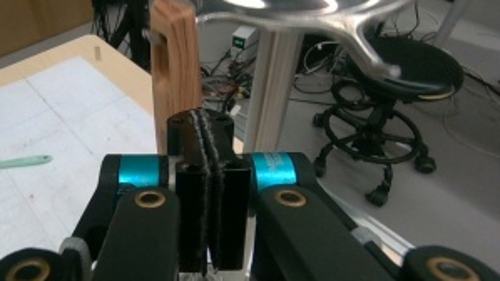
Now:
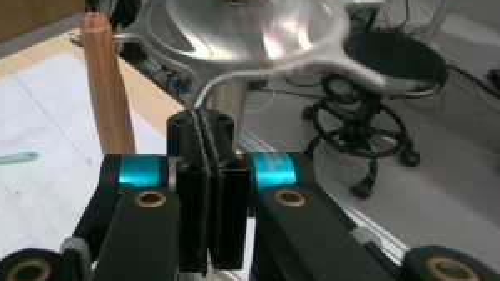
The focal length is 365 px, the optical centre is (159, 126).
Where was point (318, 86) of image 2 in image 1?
[328, 93]
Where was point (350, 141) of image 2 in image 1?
[363, 147]
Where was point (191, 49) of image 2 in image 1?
moved
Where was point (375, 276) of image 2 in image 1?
on the gripper
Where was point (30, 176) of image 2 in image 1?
[44, 179]
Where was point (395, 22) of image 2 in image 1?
[404, 29]
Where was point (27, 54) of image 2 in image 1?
[39, 59]
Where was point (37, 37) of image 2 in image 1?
[45, 48]
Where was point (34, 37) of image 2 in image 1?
[42, 48]
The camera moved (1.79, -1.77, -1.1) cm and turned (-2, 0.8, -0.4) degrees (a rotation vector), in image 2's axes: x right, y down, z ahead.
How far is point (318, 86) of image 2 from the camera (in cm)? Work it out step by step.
In image 1: (328, 93)
Lens distortion: small
Corrected for the turn = (328, 93) rotated by (2, -0.8, 0.4) degrees = (323, 82)
Shift in x = 323 - 318 = 5 px, too small to triangulate
Estimated depth ≈ 169.2 cm
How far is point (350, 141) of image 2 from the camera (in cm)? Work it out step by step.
In image 1: (363, 147)
Lens distortion: small
Corrected for the turn = (363, 147) rotated by (2, -0.8, 0.4) degrees = (356, 136)
Shift in x = 356 - 350 = 6 px, too small to triangulate
Estimated depth ≈ 131.9 cm
